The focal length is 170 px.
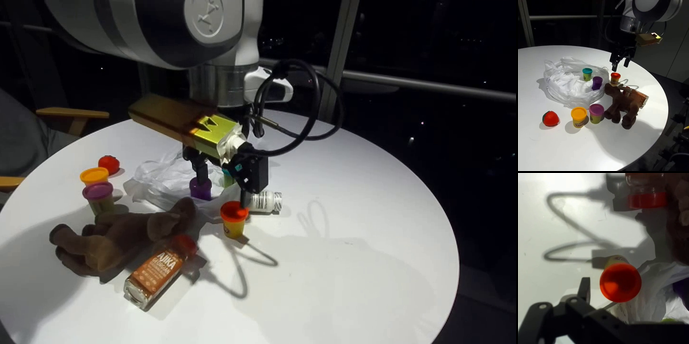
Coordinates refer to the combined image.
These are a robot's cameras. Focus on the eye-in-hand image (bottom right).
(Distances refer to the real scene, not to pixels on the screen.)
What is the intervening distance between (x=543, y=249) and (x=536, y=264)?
27 mm

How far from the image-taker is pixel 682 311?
28.5cm

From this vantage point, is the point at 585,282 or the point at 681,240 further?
the point at 681,240

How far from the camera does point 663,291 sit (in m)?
0.256

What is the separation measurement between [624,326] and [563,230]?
7.30 inches

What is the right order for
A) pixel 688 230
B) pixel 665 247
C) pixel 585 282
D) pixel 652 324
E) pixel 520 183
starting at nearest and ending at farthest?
pixel 652 324
pixel 585 282
pixel 688 230
pixel 520 183
pixel 665 247

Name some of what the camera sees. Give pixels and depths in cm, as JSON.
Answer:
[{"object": "red-lidded container", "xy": [620, 283], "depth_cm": 21.0}]

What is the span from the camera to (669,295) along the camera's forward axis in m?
0.267

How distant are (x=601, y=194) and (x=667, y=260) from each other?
0.441 feet

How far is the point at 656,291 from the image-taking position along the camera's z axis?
0.772 ft

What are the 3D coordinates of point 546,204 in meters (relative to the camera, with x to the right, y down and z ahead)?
(-0.075, -0.072, 0.231)

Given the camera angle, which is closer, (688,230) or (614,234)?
(688,230)

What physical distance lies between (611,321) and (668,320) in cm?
23.7

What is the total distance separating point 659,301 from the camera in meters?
0.252

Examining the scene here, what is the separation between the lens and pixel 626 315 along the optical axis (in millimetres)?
250

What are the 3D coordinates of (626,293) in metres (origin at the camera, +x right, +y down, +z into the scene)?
(0.028, 0.043, 0.214)

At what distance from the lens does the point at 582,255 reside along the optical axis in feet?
0.840

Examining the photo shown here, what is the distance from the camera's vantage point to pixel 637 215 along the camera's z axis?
237mm
